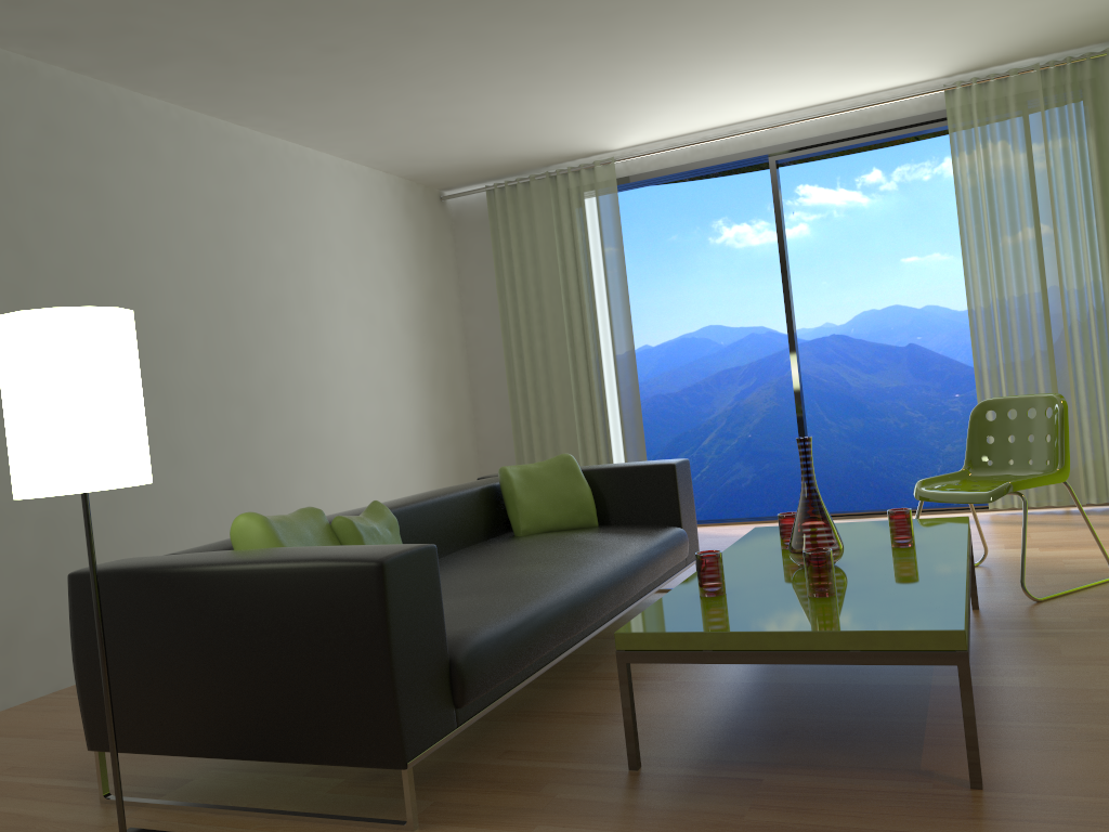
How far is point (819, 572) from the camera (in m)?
2.52
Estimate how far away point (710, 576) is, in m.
2.68
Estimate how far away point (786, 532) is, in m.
3.31
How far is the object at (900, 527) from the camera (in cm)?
314.3
